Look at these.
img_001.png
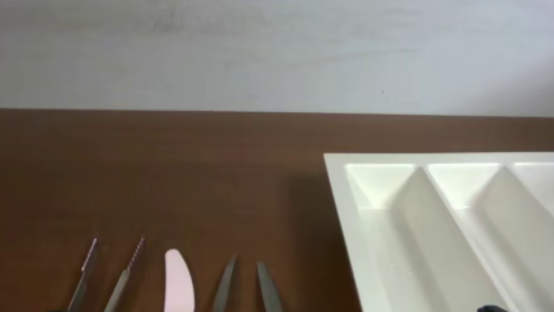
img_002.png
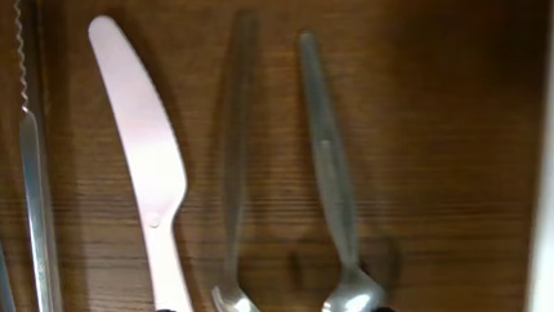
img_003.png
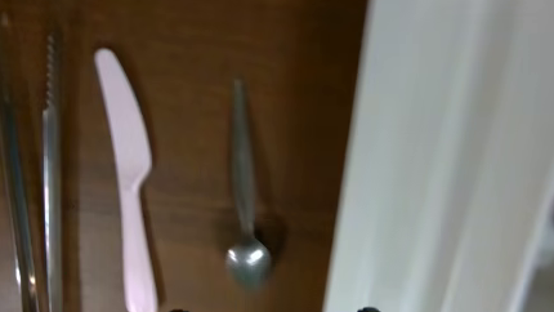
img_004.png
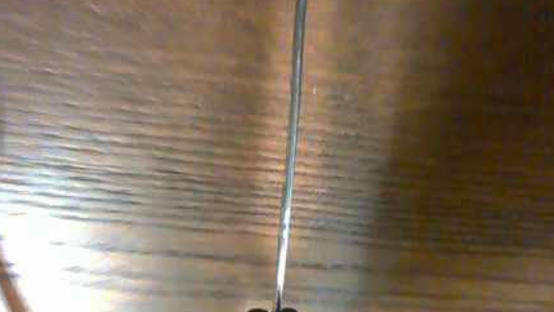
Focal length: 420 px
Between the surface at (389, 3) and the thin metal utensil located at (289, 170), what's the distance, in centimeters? 3.7 cm.
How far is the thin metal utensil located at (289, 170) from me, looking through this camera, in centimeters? 8.9 cm.
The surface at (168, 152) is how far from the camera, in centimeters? 8.9 cm.
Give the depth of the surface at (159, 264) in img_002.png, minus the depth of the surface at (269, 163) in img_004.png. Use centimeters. 8.7 cm.
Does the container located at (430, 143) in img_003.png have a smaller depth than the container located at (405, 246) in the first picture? Yep.
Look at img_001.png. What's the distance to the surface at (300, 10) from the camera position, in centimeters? 56.3 cm.
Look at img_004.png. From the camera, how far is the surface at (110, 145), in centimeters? 8.8 cm.
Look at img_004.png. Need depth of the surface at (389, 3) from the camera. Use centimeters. 7.7 cm.
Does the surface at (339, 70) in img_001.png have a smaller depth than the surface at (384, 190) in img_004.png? Nope.
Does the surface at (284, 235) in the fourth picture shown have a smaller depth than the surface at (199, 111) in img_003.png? Yep.
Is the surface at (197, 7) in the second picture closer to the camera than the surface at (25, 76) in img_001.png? Yep.
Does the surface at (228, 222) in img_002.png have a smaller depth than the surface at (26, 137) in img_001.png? Yep.
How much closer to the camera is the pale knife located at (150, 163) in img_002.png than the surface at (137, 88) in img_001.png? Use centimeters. 44.6 cm.
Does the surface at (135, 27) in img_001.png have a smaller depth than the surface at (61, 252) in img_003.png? Nope.
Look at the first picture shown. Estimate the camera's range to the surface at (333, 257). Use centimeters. 35.5 cm.
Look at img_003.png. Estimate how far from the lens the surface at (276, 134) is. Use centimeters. 24.5 cm.
